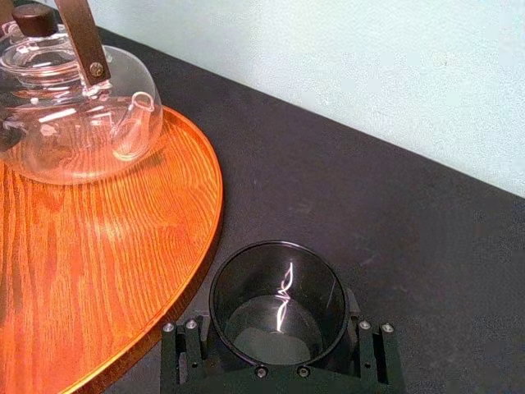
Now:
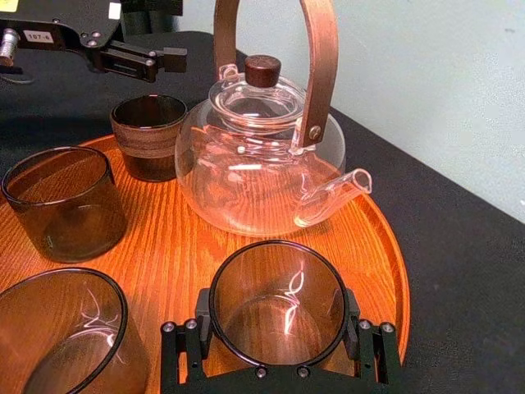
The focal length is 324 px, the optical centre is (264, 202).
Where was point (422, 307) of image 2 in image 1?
[243, 199]
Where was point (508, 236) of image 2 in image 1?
[316, 131]
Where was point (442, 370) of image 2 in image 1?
[255, 238]
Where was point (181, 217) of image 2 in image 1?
[14, 185]
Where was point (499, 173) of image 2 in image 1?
[304, 81]
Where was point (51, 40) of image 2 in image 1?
out of view
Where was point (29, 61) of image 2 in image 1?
out of view
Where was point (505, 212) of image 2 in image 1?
[318, 113]
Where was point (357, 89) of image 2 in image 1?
[184, 33]
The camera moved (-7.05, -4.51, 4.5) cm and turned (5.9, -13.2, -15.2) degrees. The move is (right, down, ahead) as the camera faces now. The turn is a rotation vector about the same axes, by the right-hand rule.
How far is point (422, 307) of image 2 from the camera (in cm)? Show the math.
Match in image 1: (243, 199)
Lens distortion: small
Corrected for the turn = (243, 199) rotated by (-5.9, 13.2, 15.2) degrees = (314, 237)
Parallax in x = 314 - 422 = -108 px
Pixels from centre = 314 - 264 = 50 px
Depth = (focal length × move right - pixels from centre × move ahead) / parallax = (324 × (-7.05) - 50 × 4.5) / (-108) = (-2284.2 - 225) / (-108) = -2509.2 / (-108) = 23.2 cm
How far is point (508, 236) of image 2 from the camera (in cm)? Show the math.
Match in image 1: (316, 131)
Lens distortion: small
Corrected for the turn = (316, 131) rotated by (-5.9, 13.2, 15.2) degrees = (409, 188)
Parallax in x = 409 - 508 = -99 px
Pixels from centre = 409 - 264 = 145 px
Depth = (focal length × move right - pixels from centre × move ahead) / parallax = (324 × (-7.05) - 145 × 4.5) / (-99) = (-2284.2 - 652.5) / (-99) = -2936.7 / (-99) = 29.7 cm
